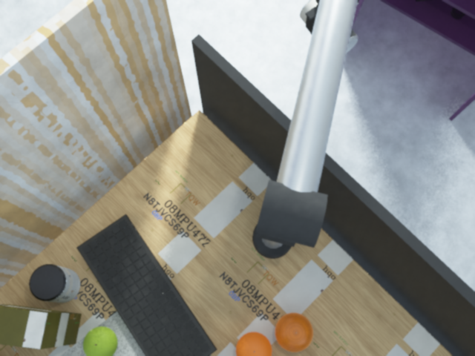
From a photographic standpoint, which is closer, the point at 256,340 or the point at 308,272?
the point at 256,340

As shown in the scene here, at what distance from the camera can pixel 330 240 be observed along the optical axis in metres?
1.200

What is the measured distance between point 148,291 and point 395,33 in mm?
1586

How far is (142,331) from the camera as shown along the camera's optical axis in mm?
1134

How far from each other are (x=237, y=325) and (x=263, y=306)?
0.069 meters

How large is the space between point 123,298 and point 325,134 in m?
0.665

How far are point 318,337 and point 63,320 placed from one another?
0.528 metres

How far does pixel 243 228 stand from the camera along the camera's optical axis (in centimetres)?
120.7

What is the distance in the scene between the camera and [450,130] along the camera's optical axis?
2.090 m

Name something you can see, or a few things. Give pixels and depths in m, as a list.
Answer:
- keyboard (143, 293): 1.151 m
- box (37, 327): 0.940 m

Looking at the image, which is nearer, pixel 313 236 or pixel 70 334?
pixel 313 236

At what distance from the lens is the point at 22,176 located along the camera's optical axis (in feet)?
3.287

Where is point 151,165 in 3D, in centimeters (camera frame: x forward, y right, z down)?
(124.4, -20.0, -3.0)

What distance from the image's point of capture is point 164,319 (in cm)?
113.7

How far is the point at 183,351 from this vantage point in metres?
1.121

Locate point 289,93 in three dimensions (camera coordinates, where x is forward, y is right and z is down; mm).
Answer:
(2130, 209, -339)

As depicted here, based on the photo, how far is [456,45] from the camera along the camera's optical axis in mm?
2184

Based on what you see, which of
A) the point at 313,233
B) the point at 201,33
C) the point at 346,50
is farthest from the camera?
the point at 201,33
